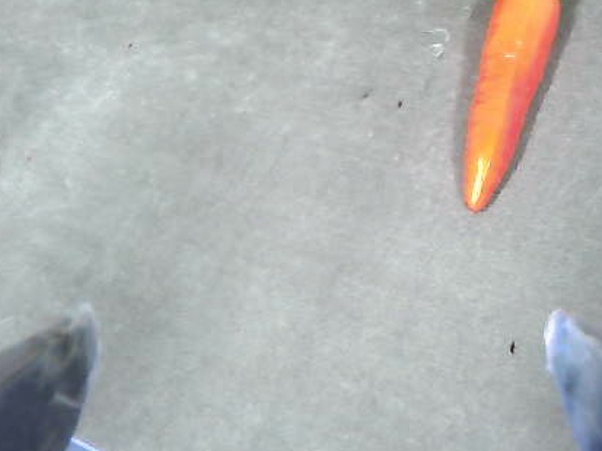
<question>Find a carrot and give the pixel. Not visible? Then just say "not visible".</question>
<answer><509, 89></answer>
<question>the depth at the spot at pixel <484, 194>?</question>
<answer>14.0 inches</answer>
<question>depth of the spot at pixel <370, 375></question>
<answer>13.6 inches</answer>
